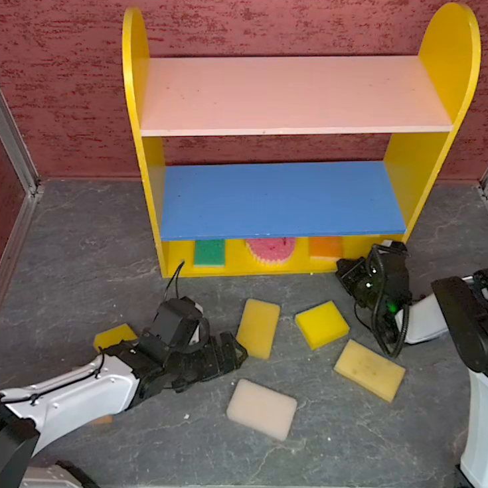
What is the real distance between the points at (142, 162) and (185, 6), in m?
0.344
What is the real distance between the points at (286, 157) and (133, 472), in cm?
77.1
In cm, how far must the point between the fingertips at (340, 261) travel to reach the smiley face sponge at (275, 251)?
15.0
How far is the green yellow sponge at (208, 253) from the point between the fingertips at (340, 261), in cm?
29.3
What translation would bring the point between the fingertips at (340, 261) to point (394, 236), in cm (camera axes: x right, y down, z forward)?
9.5, -5.6, -7.4
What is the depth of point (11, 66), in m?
1.024
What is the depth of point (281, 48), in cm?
98.0
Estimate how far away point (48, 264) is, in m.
1.068
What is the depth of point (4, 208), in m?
1.153
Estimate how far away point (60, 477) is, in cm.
61.8
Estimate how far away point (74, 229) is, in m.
1.135
